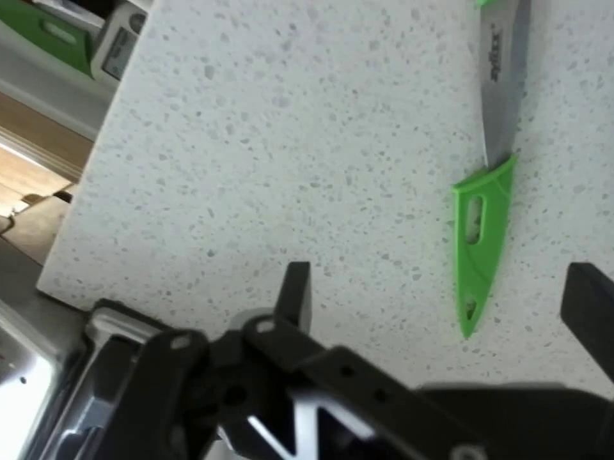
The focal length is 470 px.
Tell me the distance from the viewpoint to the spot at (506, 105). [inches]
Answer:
Seen from the camera, the spot at (506, 105) lies at a depth of 8.1 in.
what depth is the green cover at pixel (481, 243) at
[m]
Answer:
Seen from the camera, the green cover at pixel (481, 243) lies at a depth of 0.232 m.
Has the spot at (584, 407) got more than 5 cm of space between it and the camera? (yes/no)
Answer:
Yes
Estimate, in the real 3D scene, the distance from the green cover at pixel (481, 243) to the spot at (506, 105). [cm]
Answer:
The green cover at pixel (481, 243) and the spot at (506, 105) are 6.8 cm apart.
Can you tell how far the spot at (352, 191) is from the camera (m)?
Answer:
From where the picture was taken, the spot at (352, 191) is about 0.228 m away.
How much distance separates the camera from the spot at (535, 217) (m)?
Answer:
Along the camera's viewing axis, the spot at (535, 217) is 0.229 m out.
